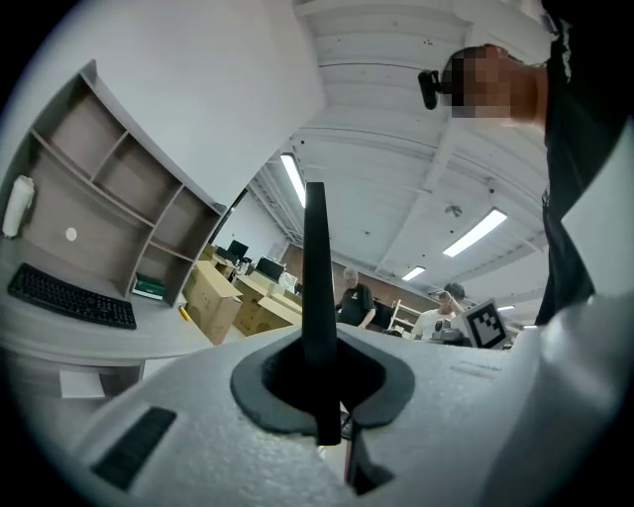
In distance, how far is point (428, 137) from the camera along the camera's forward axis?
109.2 cm

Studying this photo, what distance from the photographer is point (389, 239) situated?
10.299 ft

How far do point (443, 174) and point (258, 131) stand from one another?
196.9 cm

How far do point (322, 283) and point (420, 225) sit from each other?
2.881m

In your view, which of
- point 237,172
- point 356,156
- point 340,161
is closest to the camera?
point 237,172

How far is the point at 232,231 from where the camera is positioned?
3.813m

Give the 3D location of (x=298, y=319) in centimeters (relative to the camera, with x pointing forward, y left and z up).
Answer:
(187.3, 24.6, -90.0)

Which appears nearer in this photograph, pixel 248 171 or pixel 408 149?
pixel 248 171

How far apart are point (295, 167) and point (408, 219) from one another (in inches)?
74.23

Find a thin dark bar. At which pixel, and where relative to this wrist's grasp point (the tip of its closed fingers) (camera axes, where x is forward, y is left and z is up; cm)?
(315, 288), offset (-2.9, 0.9, 3.3)

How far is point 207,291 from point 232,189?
2.624 ft

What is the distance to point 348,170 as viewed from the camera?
2.058 meters

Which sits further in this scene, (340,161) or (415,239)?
(415,239)

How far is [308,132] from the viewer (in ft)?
5.554

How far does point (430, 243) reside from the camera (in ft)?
8.309

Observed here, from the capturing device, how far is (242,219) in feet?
13.069

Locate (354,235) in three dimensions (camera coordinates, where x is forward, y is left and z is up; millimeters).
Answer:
(3753, -944, 422)

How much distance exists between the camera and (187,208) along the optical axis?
0.614 meters
